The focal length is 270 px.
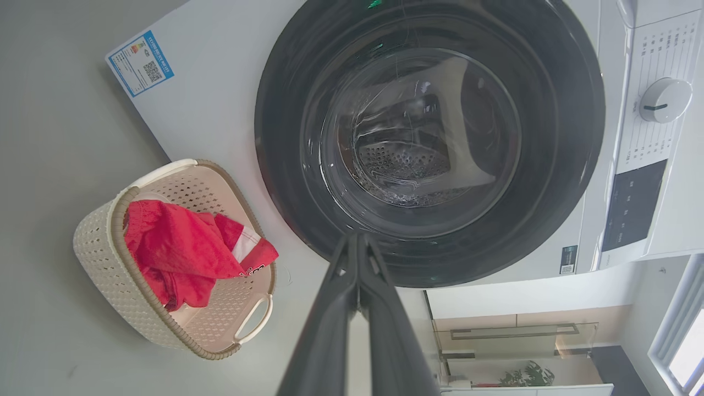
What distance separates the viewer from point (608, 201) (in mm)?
344

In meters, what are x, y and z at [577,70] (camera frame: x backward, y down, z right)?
(-0.265, -0.124, 0.229)

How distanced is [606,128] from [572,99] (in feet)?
0.201

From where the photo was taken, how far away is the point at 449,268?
0.409 metres

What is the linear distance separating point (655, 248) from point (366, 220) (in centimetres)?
43.7

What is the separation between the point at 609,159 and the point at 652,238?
17.8 cm

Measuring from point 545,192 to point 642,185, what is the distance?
0.128 m

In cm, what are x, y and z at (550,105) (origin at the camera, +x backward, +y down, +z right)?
(-29.5, -9.7, 22.1)

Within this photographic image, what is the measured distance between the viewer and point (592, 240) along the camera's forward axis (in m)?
0.378

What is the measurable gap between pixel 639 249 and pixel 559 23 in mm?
364

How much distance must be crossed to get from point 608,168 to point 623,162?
1.8cm

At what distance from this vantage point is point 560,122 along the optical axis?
0.298 metres

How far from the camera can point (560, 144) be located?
0.307 metres

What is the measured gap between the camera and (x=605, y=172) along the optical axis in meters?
0.324

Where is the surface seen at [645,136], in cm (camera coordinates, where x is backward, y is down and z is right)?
(-29.7, -6.5, 33.9)

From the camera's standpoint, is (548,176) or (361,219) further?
(361,219)

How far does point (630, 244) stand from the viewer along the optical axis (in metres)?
0.379

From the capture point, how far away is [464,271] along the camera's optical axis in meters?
0.405

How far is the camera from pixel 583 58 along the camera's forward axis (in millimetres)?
258
